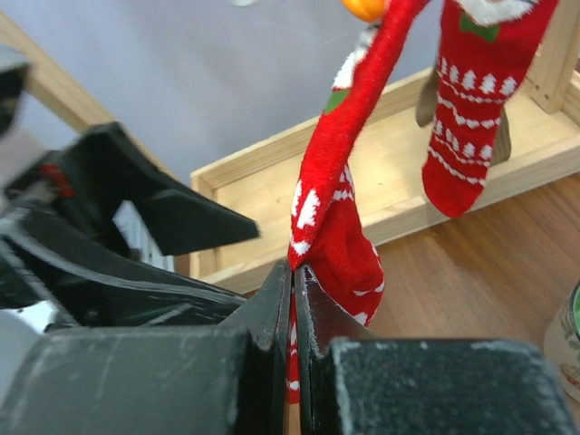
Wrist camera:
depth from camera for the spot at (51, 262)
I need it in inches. roughly 5.6 inches
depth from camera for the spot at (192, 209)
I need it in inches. roughly 9.6 inches
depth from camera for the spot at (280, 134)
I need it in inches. roughly 23.4 inches
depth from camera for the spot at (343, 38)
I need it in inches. roughly 22.5 inches
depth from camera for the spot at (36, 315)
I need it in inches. roughly 15.1 inches
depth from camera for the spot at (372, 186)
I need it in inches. roughly 20.8 inches
